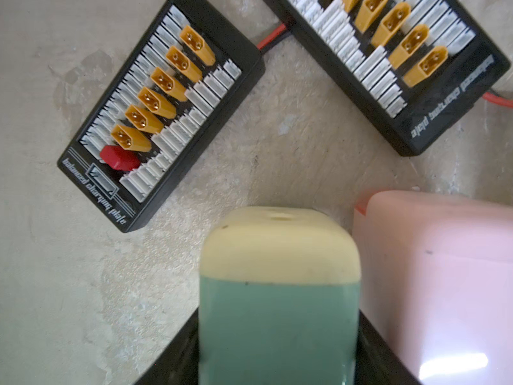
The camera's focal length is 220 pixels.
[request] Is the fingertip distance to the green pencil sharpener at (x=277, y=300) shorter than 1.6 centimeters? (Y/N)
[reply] N
